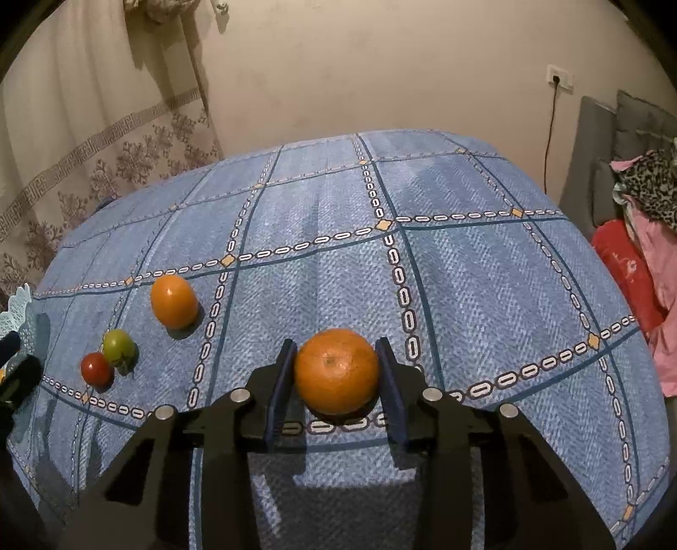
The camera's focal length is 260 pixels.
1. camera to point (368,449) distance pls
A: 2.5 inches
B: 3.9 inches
B
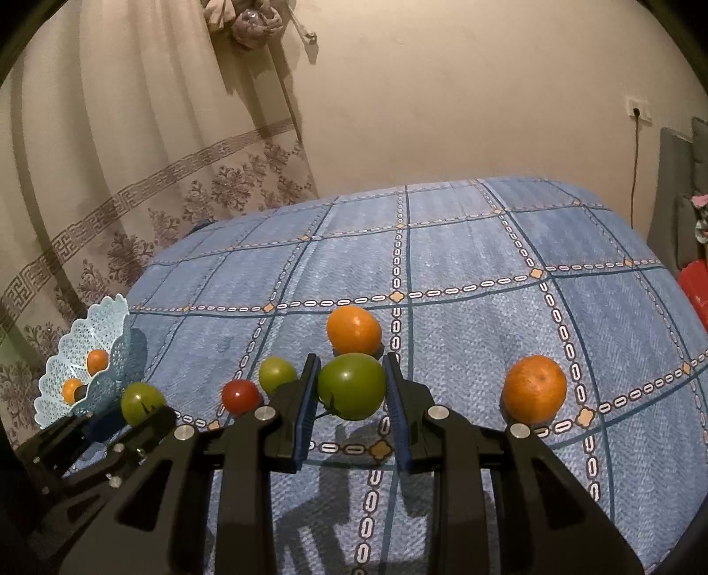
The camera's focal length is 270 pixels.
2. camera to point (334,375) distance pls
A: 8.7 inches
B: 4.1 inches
B
